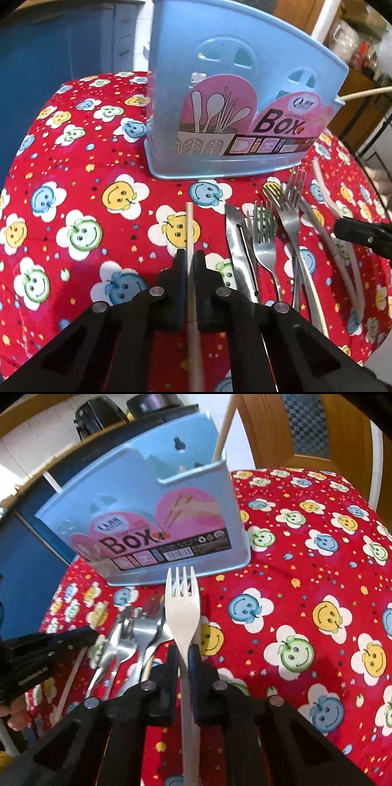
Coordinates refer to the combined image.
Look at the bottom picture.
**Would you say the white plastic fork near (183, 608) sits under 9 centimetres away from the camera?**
no

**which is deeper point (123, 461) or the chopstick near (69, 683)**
That's the chopstick near (69, 683).

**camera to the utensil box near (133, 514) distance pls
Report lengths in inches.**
Approximately 5.1 inches.

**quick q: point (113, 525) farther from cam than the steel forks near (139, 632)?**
no

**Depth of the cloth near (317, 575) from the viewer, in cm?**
Roughly 14.6 centimetres from the viewpoint.

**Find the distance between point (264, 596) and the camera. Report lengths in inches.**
Roughly 6.1 inches.

